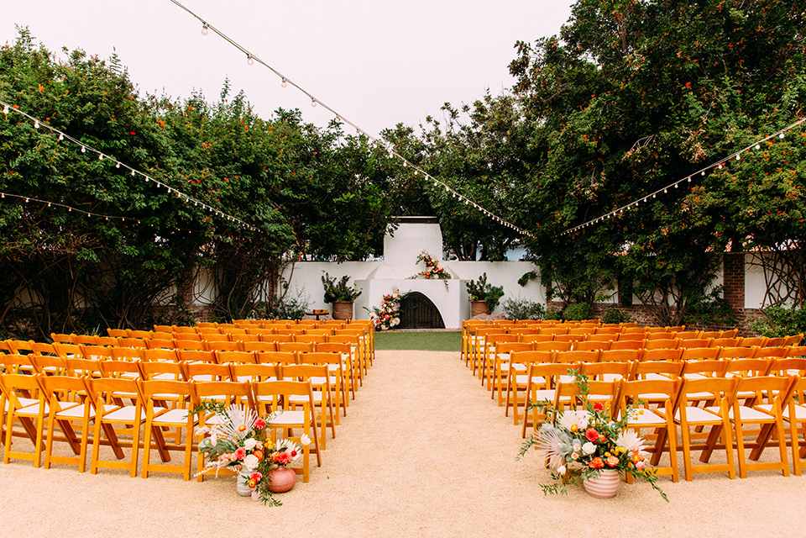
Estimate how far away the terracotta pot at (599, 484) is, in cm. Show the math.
Edges: (582, 482), (619, 482)
Physical span ≈ 25.1 cm
Span in the image = 619 − 582 = 37 px
Focal length ≈ 430 px
Distance from the camera = focal length × physical span / span in the image = 430 × 25.1 / 37 = 291.7 cm
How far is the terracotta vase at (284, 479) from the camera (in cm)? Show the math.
Edges: (269, 478), (296, 478)
Physical span ≈ 19.2 cm
Span in the image = 296 − 269 = 27 px
Distance from the camera = focal length × physical span / span in the image = 430 × 19.2 / 27 = 305.8 cm
